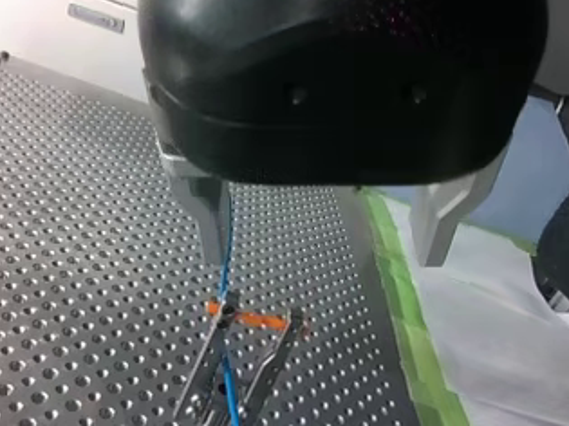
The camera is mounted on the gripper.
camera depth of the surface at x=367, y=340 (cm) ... 50.1
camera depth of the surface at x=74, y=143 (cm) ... 61.9
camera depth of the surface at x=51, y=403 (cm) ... 32.4
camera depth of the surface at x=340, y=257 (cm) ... 62.2
